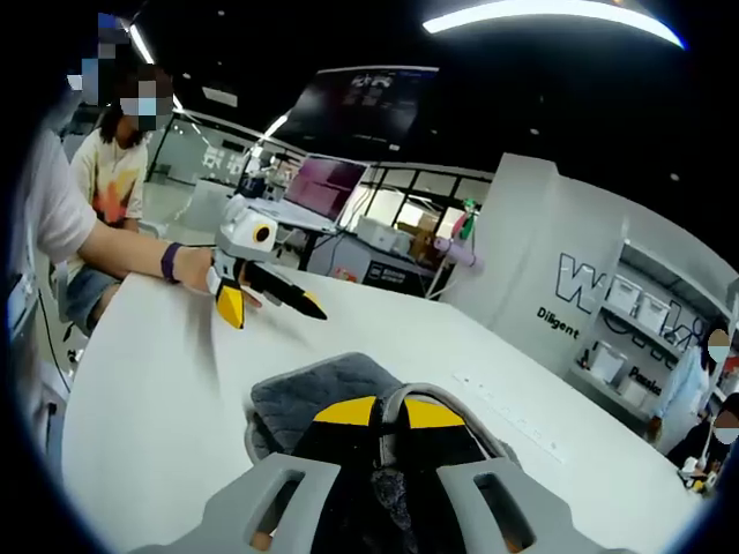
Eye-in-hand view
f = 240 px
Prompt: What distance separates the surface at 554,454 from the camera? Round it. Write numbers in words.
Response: twenty-seven centimetres

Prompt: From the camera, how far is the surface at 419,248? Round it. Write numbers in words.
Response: two hundred eighty-six centimetres

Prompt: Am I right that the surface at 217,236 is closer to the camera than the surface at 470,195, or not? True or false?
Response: true

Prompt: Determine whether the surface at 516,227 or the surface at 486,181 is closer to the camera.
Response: the surface at 516,227

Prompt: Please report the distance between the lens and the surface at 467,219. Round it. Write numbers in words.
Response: two hundred forty-two centimetres

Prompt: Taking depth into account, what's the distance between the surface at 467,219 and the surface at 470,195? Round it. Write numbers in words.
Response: one hundred fifty-six centimetres

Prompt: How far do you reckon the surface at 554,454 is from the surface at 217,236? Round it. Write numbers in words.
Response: sixty-two centimetres

